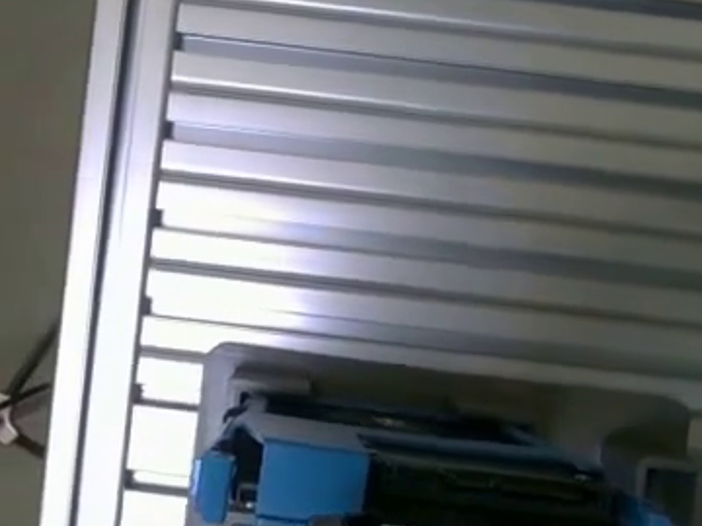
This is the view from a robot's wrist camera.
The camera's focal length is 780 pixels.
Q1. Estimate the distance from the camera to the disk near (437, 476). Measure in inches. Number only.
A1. 7.8

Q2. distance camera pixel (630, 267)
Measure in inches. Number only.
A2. 14.4

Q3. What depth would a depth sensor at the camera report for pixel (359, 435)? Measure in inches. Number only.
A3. 8.7

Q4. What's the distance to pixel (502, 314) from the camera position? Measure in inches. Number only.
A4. 14.1

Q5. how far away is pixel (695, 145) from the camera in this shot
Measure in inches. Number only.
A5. 14.6

